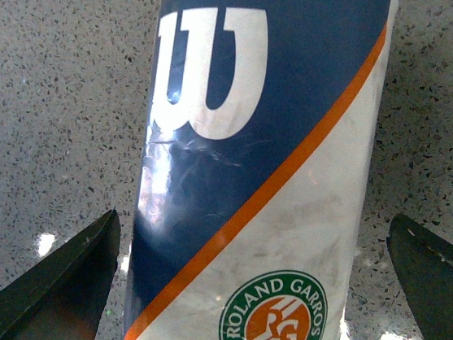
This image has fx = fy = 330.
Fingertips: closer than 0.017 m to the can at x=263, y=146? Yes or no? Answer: no
